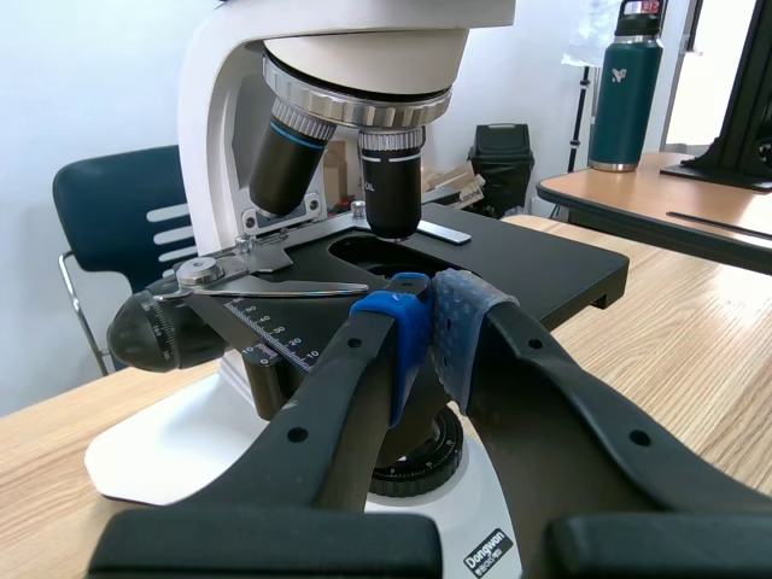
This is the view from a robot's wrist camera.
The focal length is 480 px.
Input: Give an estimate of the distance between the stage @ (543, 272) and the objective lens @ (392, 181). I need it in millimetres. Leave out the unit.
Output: 67
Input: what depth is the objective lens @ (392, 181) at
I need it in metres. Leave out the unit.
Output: 0.171
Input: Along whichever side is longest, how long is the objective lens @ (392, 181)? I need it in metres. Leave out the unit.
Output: 0.040
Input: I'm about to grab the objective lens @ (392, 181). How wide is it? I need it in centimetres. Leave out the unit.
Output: 2.0
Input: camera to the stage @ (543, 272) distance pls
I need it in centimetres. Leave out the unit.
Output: 18.2
